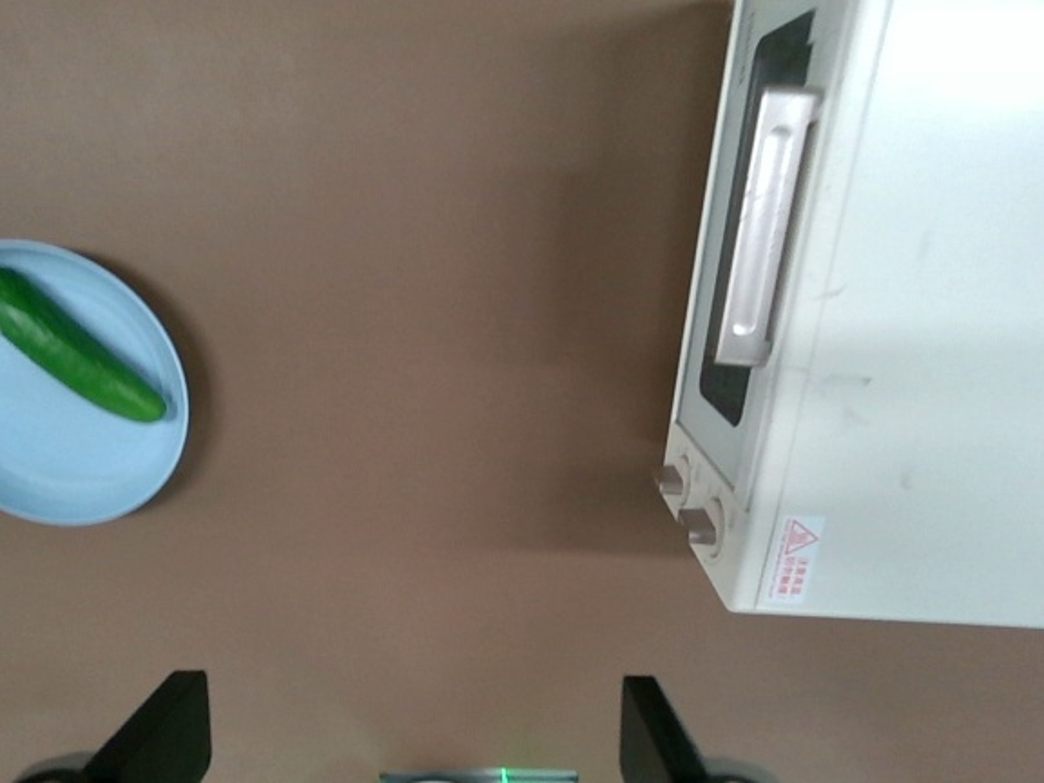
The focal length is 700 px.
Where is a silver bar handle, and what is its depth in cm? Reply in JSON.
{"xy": [787, 109], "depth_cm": 32.5}
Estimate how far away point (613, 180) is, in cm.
51.3
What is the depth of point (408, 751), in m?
0.692
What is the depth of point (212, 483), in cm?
59.3
